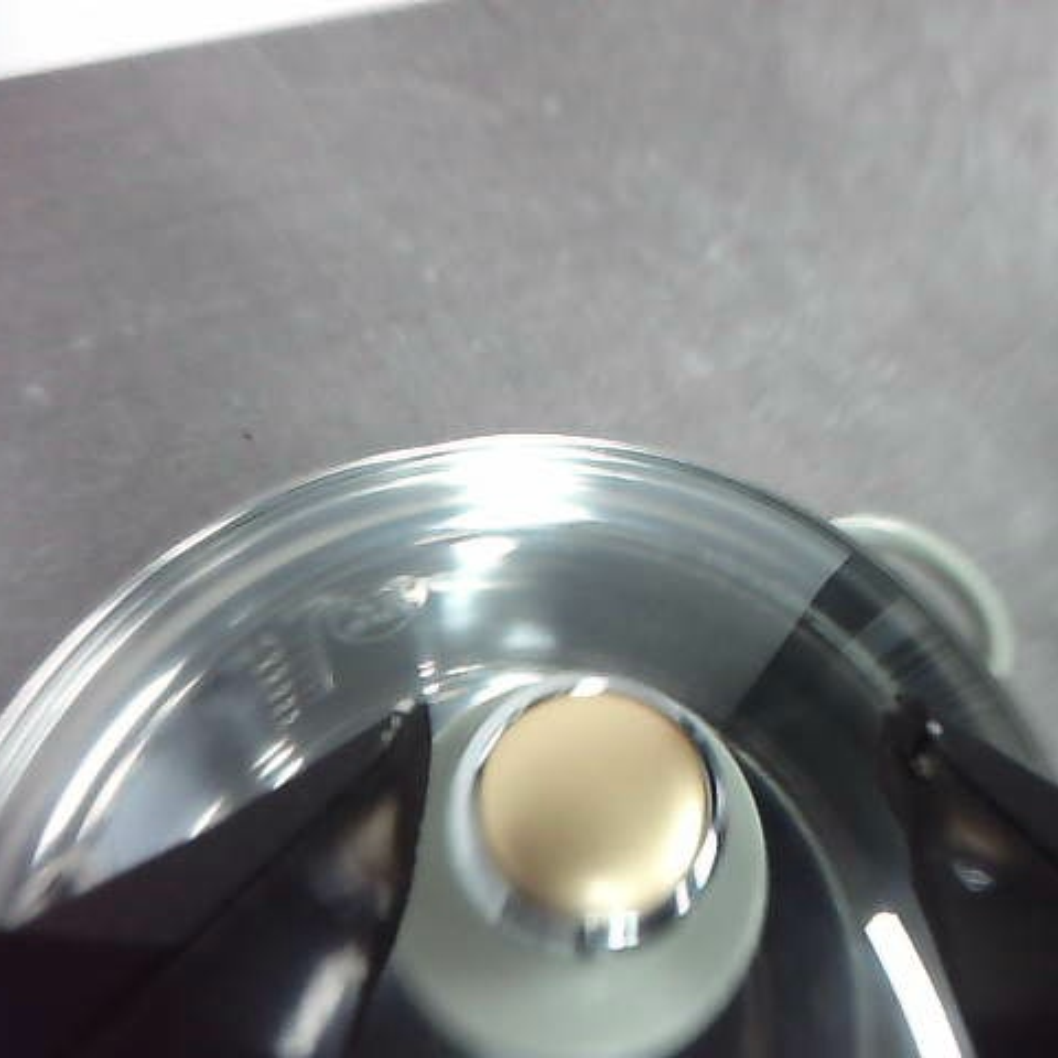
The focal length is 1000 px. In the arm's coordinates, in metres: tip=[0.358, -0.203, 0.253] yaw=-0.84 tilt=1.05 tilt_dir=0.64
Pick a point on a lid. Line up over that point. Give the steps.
Lid: at (655, 662)
Going straight down, the gripper lands at: (623, 848)
Error right in the image ~ 0.018 m
Error up in the image ~ 0.090 m
Image right, in the arm's axes = (cos(yaw), sin(yaw)) = (cos(-0.84), sin(-0.84)) = (0.667, -0.745)
Image up, in the arm's axes = (-sin(yaw), cos(yaw)) = (0.745, 0.667)
Move = error right * image right + error up * image up = 0.018 * (0.667, -0.745) + 0.090 * (0.745, 0.667) = (0.079, 0.047) m
Target = tip + move = (0.358, -0.203) + (0.079, 0.047) = (0.437, -0.156) m
Distance to move = sqrt(0.079**2 + 0.047**2) = 0.092 m
Lined up to begin with (within 0.02 m)? 0.092 >= 0.02, so no
